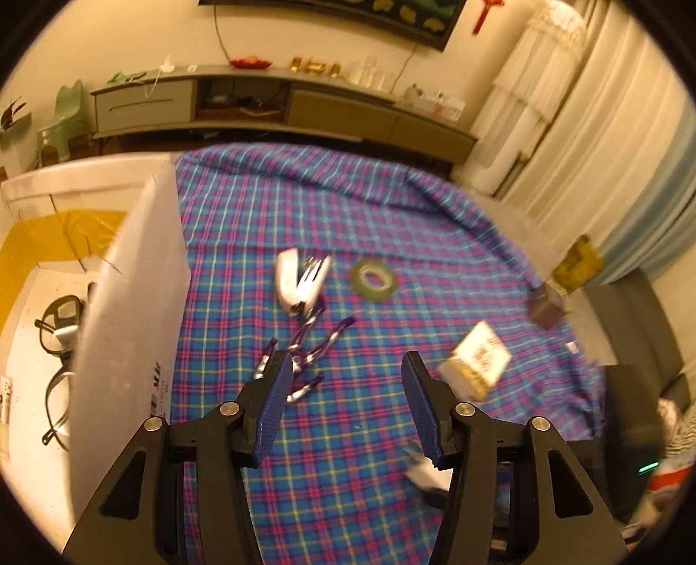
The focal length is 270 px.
- What distance separates the white container at (126, 304) from the white stapler at (300, 283)?
- 14.5cm
- the green tape roll how wide
- 4.9cm
- What's the z-distance of the dark cube from the camera?
- 29.5cm
- Taking depth into account, what's the distance between the green tape roll at (373, 280) and the dark cube at (545, 304)?
- 25.2cm
